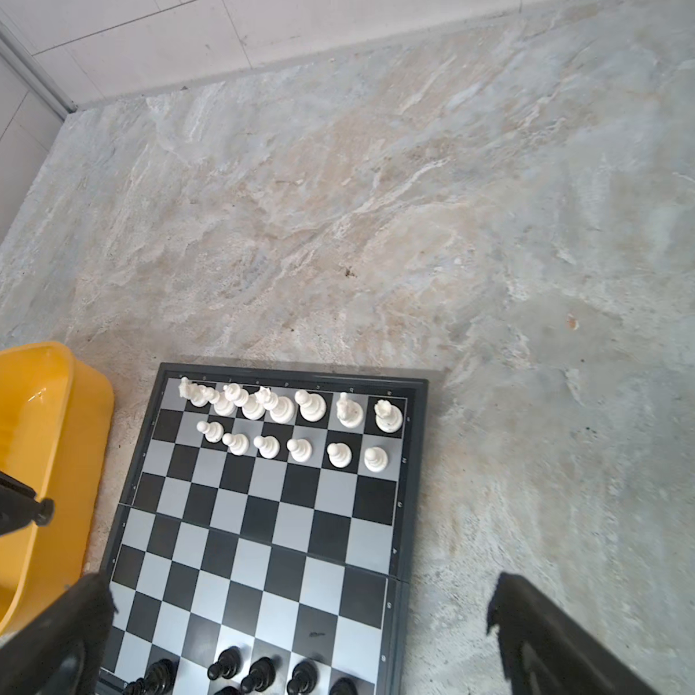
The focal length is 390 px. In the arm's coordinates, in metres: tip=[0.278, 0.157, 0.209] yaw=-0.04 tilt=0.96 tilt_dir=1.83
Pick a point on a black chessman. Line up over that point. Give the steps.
Black chessman: at (228, 664)
Going straight down, the gripper lands at: (402, 576)
Offset right in the picture ≈ -0.119 m
Offset up in the picture ≈ -0.050 m
Picture right, in the arm's axes = (cos(yaw), sin(yaw)) = (cos(-0.04), sin(-0.04)) = (0.999, -0.040)
Picture up, in the arm's axes = (-sin(yaw), cos(yaw)) = (0.040, 0.999)
Move = offset right × picture right + offset up × picture up = -0.119 × (0.999, -0.040) + (-0.050) × (0.040, 0.999) = (-0.121, -0.045) m
New position = tip + move = (0.278, 0.157) + (-0.121, -0.045) = (0.157, 0.112) m
Distance to move = √((-0.121)² + (-0.045)²) = 0.129 m
Lined up already (within 0.02 m)? 0.129 ≥ 0.02, so no
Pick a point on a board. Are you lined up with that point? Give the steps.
Board: at (259, 553)
Going straight down, the gripper lands at: (402, 576)
Offset right in the picture ≈ -0.101 m
Offset up in the picture ≈ 0.014 m
Picture right, in the arm's axes = (cos(yaw), sin(yaw)) = (cos(-0.04), sin(-0.04)) = (0.999, -0.040)
Picture up, in the arm's axes = (-sin(yaw), cos(yaw)) = (0.040, 0.999)
Move = offset right × picture right + offset up × picture up = -0.101 × (0.999, -0.040) + 0.014 × (0.040, 0.999) = (-0.100, 0.018) m
New position = tip + move = (0.278, 0.157) + (-0.100, 0.018) = (0.178, 0.175) m
Distance to move = √((-0.100)² + 0.018²) = 0.102 m
Lined up (within 0.02 m)? 0.102 ≥ 0.02, so no
